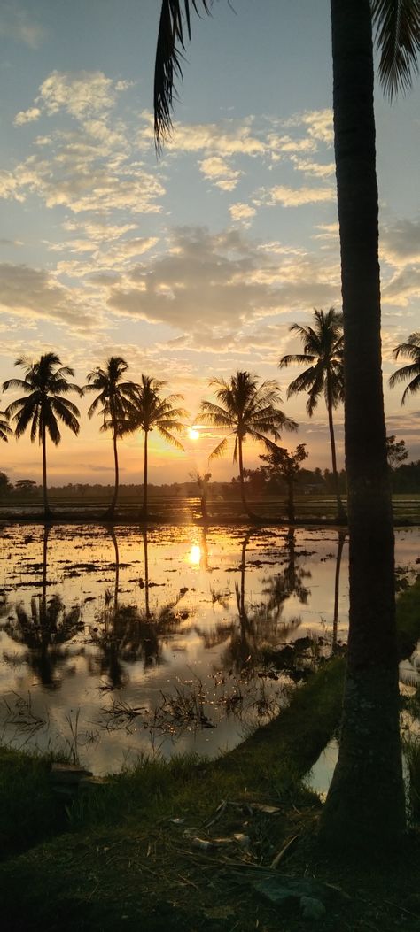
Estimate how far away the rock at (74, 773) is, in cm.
524.2
